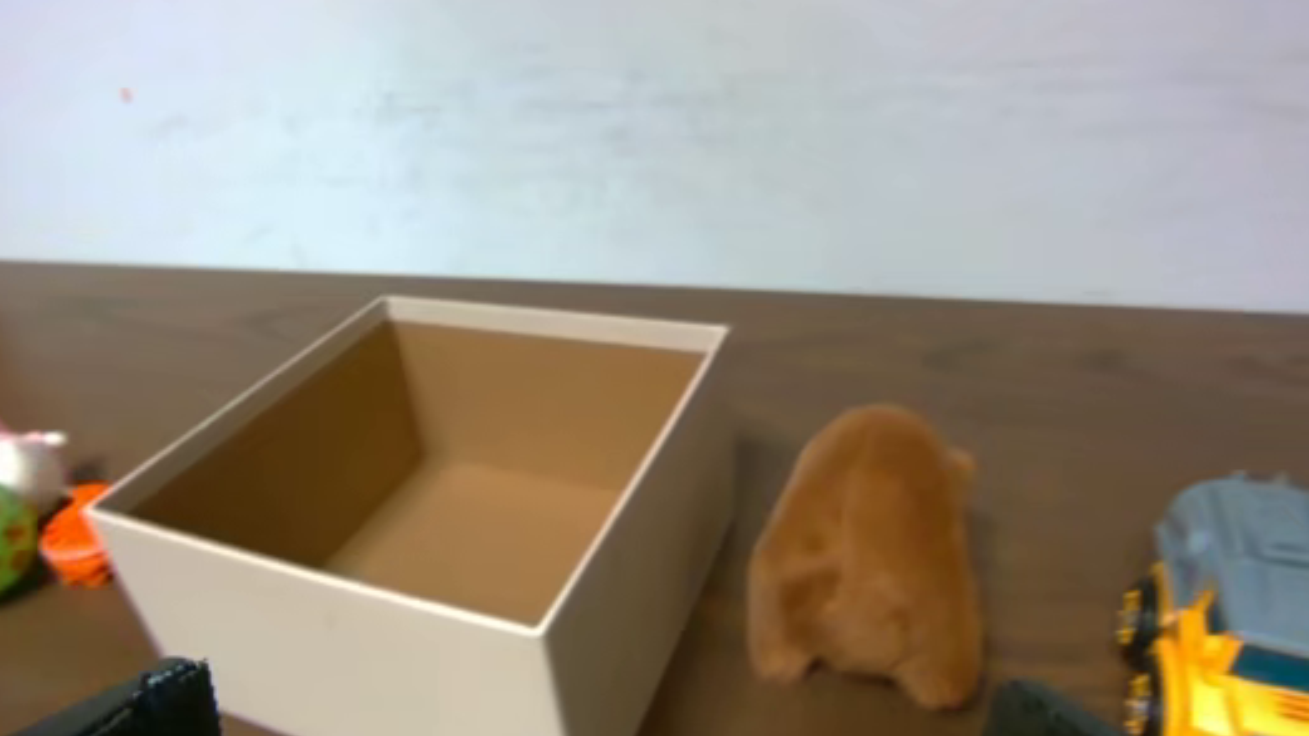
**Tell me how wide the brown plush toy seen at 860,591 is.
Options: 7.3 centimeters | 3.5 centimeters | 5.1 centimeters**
7.3 centimeters

